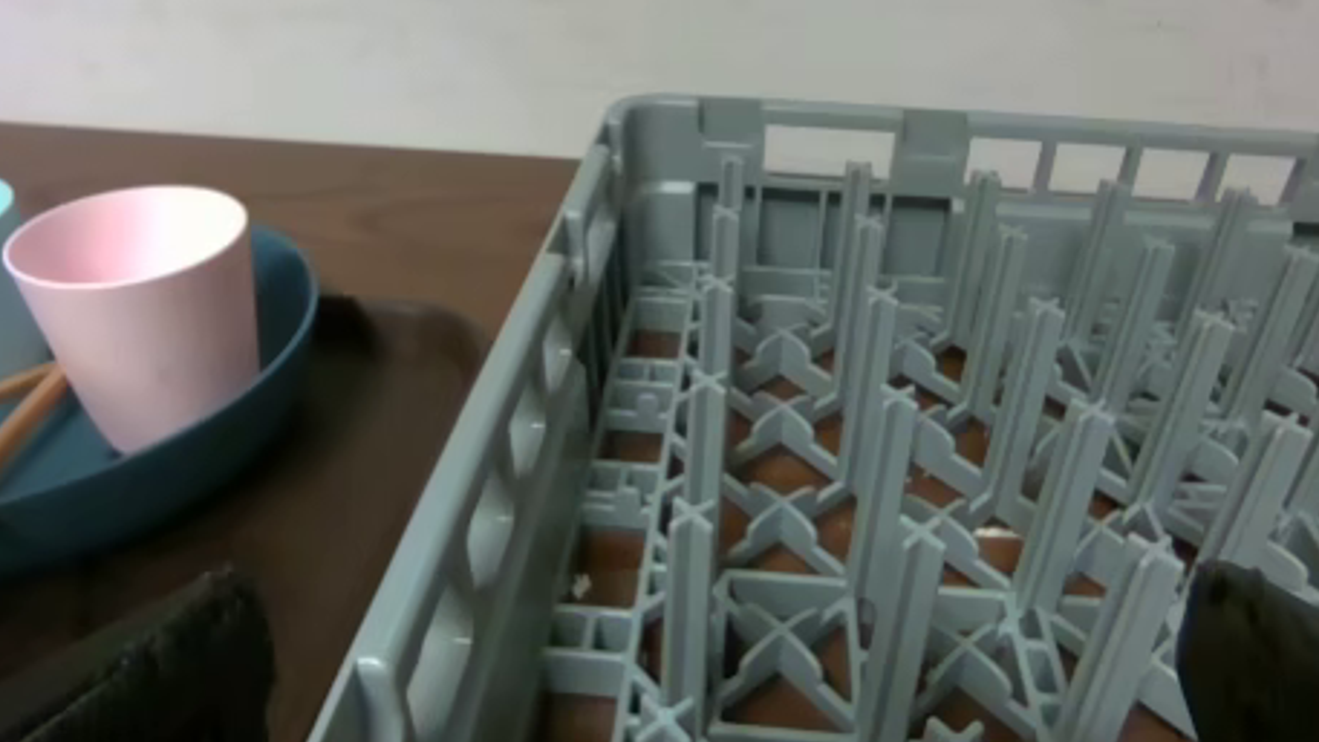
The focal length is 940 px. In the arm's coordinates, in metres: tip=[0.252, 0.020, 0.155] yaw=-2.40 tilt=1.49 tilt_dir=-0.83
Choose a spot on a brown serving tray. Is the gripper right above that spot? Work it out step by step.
Brown serving tray: pixel (304, 524)
Going straight down, the gripper lands: below the picture
Gap right in the picture ~ -0.141 m
Gap up in the picture ~ 0.181 m
Picture right, in the arm's axes = (cos(yaw), sin(yaw)) = (cos(-2.40), sin(-2.40)) = (-0.737, -0.675)
Picture up, in the arm's axes = (-sin(yaw), cos(yaw)) = (0.675, -0.737)
Move = gap right * picture right + gap up * picture up = -0.141 * (-0.737, -0.675) + 0.181 * (0.675, -0.737) = (0.226, -0.038) m
Target = tip + move = (0.252, 0.020) + (0.226, -0.038) = (0.478, -0.018) m
Distance to move = sqrt(0.226**2 + (-0.038)**2) = 0.229 m
Lined up (within 0.02 m)? 0.229 >= 0.02, so no
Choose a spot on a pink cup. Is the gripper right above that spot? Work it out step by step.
Pink cup: pixel (151, 336)
Going straight down, the gripper lands: below the picture
Gap right in the picture ~ -0.181 m
Gap up in the picture ~ 0.190 m
Picture right, in the arm's axes = (cos(yaw), sin(yaw)) = (cos(-2.40), sin(-2.40)) = (-0.737, -0.675)
Picture up, in the arm's axes = (-sin(yaw), cos(yaw)) = (0.675, -0.737)
Move = gap right * picture right + gap up * picture up = -0.181 * (-0.737, -0.675) + 0.190 * (0.675, -0.737) = (0.262, -0.018) m
Target = tip + move = (0.252, 0.020) + (0.262, -0.018) = (0.514, 0.002) m
Distance to move = sqrt(0.262**2 + (-0.018)**2) = 0.263 m
Lined up (within 0.02 m)? 0.263 >= 0.02, so no
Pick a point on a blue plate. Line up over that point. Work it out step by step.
Blue plate: pixel (82, 498)
Going straight down, the gripper lands: below the picture
Gap right in the picture ~ -0.188 m
Gap up in the picture ~ 0.148 m
Picture right, in the arm's axes = (cos(yaw), sin(yaw)) = (cos(-2.40), sin(-2.40)) = (-0.737, -0.675)
Picture up, in the arm's axes = (-sin(yaw), cos(yaw)) = (0.675, -0.737)
Move = gap right * picture right + gap up * picture up = -0.188 * (-0.737, -0.675) + 0.148 * (0.675, -0.737) = (0.238, 0.018) m
Target = tip + move = (0.252, 0.020) + (0.238, 0.018) = (0.490, 0.038) m
Distance to move = sqrt(0.238**2 + 0.018**2) = 0.239 m
Lined up to begin with (within 0.02 m)? 0.239 >= 0.02, so no
